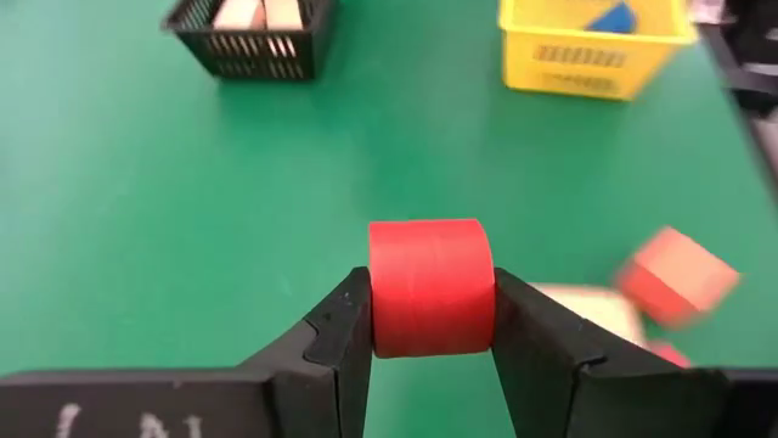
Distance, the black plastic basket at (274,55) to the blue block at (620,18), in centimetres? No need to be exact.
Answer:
26 cm.
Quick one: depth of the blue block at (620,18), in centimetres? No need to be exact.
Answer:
29 cm.
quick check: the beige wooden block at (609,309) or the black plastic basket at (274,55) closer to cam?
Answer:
The beige wooden block.
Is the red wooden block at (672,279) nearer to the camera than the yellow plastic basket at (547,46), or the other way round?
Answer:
The red wooden block.
